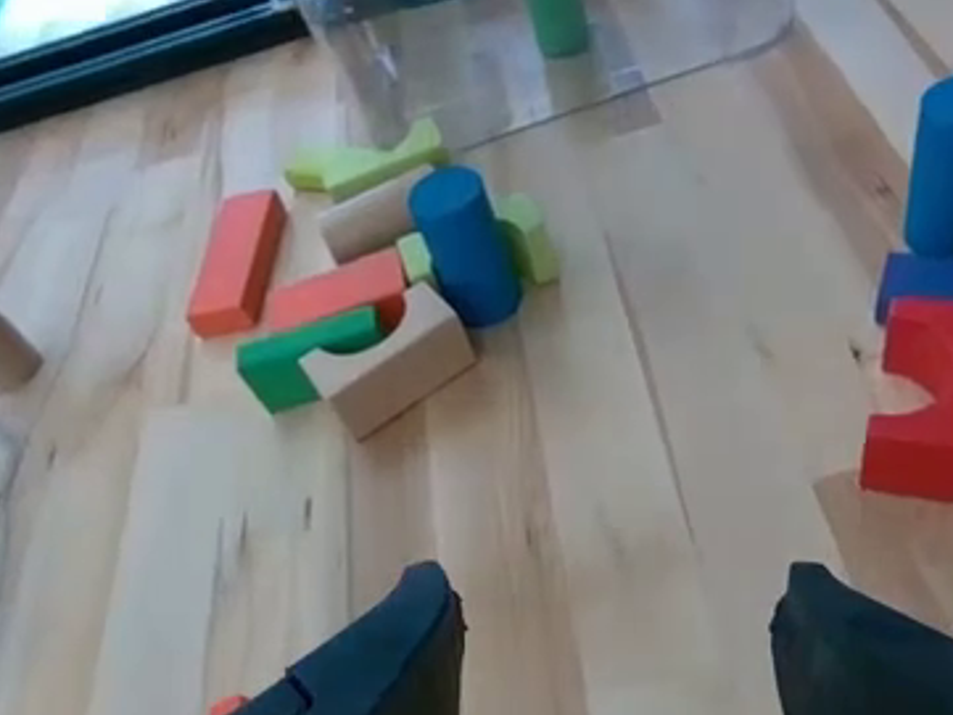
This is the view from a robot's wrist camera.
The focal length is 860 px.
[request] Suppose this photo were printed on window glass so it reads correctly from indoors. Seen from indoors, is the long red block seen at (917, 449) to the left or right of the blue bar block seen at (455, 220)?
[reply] Right
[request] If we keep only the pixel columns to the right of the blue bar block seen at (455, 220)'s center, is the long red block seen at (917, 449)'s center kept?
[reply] Yes
